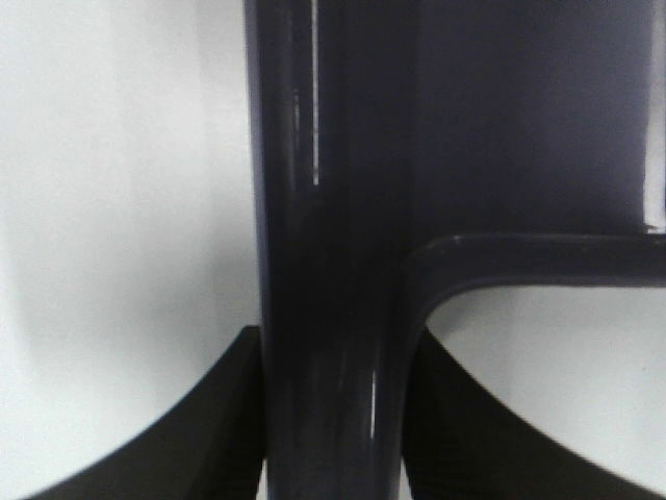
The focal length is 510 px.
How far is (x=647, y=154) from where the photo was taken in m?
0.12

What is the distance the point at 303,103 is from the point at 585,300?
0.293ft

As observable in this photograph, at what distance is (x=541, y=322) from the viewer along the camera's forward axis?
0.14 m

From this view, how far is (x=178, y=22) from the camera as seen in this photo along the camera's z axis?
11.4 centimetres

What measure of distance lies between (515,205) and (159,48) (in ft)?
0.29

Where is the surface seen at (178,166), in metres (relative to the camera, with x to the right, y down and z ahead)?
(-0.037, -0.015, 0.126)

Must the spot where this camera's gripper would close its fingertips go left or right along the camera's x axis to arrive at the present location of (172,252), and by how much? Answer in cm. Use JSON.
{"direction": "left", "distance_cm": 4.1}

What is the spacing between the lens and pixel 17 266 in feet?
0.44

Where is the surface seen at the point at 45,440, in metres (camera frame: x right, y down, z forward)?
(-0.084, 0.063, 0.153)

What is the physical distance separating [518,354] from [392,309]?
42 mm

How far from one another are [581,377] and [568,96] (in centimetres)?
7.9

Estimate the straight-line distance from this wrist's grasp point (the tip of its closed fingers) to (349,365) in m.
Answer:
0.01

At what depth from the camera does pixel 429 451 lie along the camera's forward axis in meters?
0.09

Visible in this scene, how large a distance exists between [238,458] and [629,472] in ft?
0.43

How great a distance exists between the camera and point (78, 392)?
0.486 feet

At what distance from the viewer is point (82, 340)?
5.62 inches

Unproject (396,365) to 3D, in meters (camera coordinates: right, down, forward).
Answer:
(0.016, 0.032, 0.121)

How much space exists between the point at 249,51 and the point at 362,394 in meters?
0.09

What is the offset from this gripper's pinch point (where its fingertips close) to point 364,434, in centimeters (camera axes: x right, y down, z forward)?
(0.9, 2.1, 1.1)

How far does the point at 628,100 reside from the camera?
11.6 cm

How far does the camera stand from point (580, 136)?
118 mm

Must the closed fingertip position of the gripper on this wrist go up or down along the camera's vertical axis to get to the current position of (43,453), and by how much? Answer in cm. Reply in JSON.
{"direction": "down", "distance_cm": 3.5}
